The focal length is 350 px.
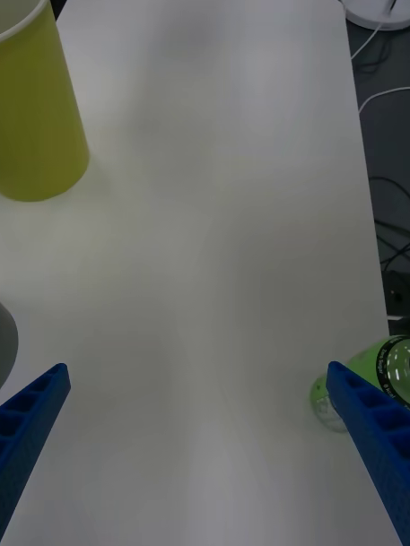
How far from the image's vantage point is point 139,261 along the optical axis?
47.3cm

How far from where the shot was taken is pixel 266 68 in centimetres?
66.1

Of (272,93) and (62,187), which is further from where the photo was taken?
(272,93)

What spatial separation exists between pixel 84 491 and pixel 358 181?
0.541 meters

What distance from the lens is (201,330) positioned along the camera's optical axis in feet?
1.414

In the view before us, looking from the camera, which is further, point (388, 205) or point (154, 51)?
point (388, 205)

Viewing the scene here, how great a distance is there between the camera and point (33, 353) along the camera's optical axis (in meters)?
0.416

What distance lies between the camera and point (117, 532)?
0.339 metres

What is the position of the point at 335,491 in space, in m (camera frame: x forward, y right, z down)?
(0.355, 0.132, 0.221)

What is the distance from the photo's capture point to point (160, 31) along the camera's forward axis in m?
0.714

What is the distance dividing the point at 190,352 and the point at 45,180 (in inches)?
12.35

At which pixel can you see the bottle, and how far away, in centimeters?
[370, 359], 25.6 centimeters

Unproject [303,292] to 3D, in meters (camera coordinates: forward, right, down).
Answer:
(0.454, 0.127, 0.025)

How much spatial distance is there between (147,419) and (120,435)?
0.032m

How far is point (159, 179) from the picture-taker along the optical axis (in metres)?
0.538

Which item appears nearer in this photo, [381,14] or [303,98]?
[303,98]

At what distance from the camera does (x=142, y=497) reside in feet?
1.155

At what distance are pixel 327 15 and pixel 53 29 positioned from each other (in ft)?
2.048
